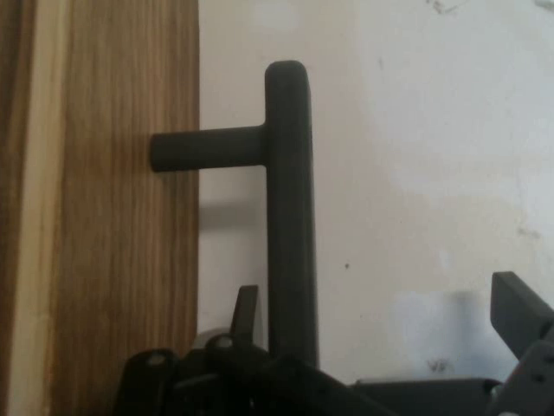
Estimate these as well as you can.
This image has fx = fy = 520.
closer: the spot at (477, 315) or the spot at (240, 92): The spot at (477, 315).
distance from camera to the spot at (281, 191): 164 millimetres.
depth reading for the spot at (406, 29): 236 millimetres.
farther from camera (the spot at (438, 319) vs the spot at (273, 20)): The spot at (273, 20).
